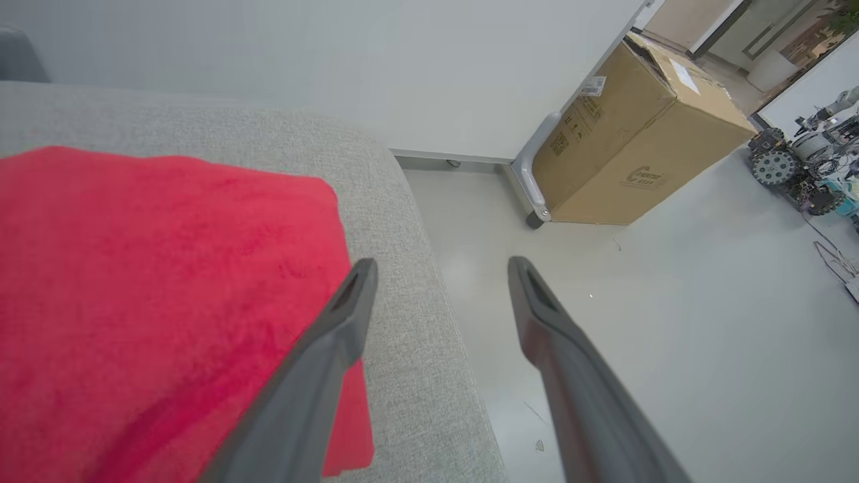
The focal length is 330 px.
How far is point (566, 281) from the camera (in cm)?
76.8
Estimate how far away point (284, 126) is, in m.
0.270
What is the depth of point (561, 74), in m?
0.651
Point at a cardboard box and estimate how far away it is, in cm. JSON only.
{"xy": [639, 136], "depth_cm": 66.9}
